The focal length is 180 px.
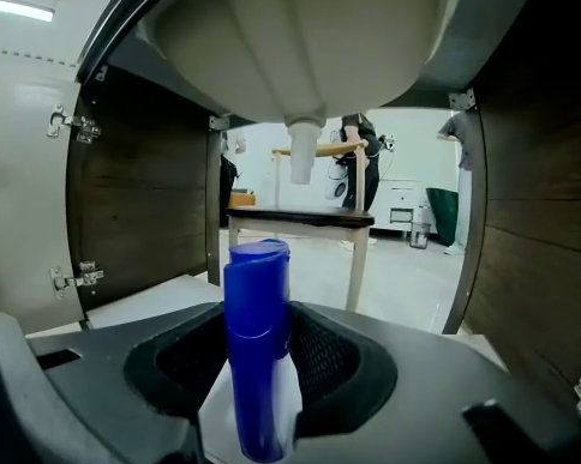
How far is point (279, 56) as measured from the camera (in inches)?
5.83

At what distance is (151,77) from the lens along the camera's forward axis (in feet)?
0.810

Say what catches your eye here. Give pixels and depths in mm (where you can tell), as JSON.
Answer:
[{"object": "sink basin", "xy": [300, 19]}, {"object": "blue bottle", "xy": [259, 326], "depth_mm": 84}]

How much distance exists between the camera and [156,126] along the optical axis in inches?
12.15

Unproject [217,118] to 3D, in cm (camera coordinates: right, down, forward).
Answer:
(-22.7, -36.9, 48.5)

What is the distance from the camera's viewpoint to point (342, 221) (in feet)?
1.142

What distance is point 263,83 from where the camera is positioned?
18.6cm

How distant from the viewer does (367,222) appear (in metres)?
0.339

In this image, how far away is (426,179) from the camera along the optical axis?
2.272m

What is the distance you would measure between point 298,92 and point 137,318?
0.447 m

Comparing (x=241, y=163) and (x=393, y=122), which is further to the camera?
(x=241, y=163)

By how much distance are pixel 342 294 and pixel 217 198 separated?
2.417 ft

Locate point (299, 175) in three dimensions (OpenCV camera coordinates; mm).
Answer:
(14, -83, 258)

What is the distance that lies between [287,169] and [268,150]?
565 mm

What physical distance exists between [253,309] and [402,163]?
2.991 meters

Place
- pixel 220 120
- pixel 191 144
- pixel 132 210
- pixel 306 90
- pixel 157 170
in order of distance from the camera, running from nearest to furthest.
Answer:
pixel 306 90
pixel 132 210
pixel 157 170
pixel 191 144
pixel 220 120

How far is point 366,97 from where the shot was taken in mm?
219

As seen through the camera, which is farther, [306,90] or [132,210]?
[132,210]
